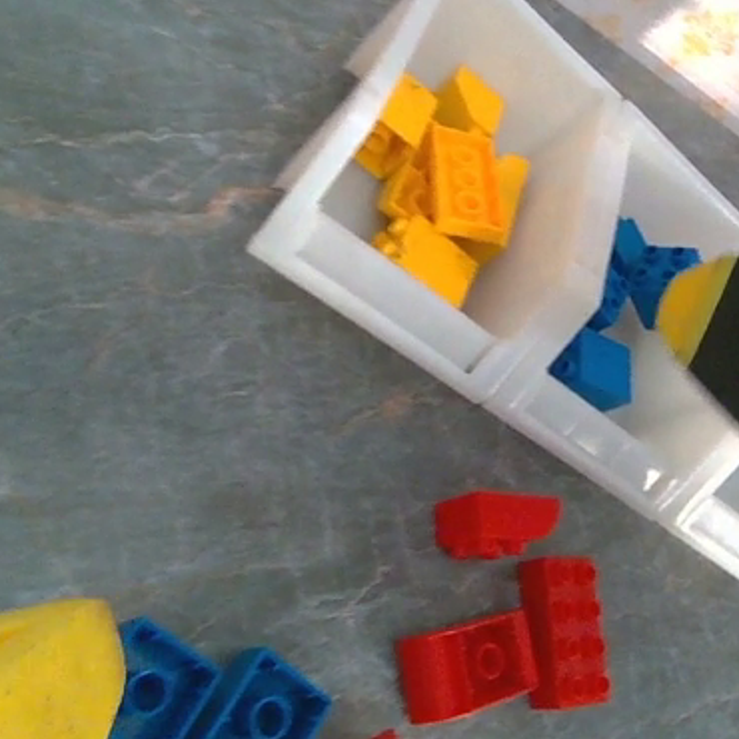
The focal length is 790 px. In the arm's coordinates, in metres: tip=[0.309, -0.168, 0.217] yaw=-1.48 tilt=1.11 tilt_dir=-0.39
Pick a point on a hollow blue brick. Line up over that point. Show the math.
Hollow blue brick: at (652, 272)
Going straight down, the gripper lands at: (39, 698)
Gap right in the image: about 0.243 m
Gap up in the image: about 0.218 m
Image right, in the arm's axes = (cos(yaw), sin(yaw)) = (cos(-1.48), sin(-1.48)) = (0.091, -0.996)
Image up, in the arm's axes = (-sin(yaw), cos(yaw)) = (0.996, 0.091)
Move = gap right * image right + gap up * image up = 0.243 * (0.091, -0.996) + 0.218 * (0.996, 0.091) = (0.239, -0.222) m
New position = tip + move = (0.309, -0.168) + (0.239, -0.222) = (0.548, -0.390) m
Length of the move = sqrt(0.239^2 + (-0.222)^2) = 0.326 m
Lined up before the move (within 0.02 m)? 0.326 >= 0.02, so no
